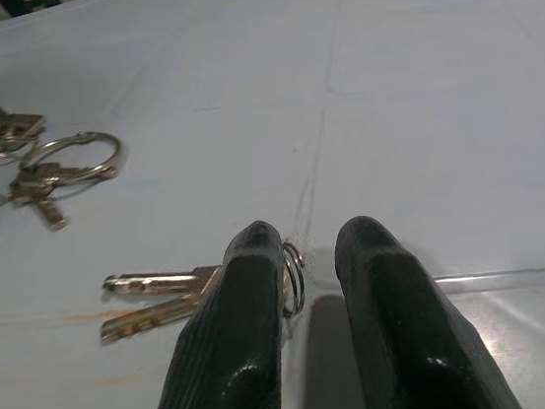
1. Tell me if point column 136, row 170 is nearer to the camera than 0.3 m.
Yes
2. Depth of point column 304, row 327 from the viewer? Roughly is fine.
10 cm
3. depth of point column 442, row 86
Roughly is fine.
19 cm
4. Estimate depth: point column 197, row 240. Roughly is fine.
13 cm
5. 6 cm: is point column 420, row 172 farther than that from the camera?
Yes
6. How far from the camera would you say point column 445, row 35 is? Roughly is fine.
23 cm
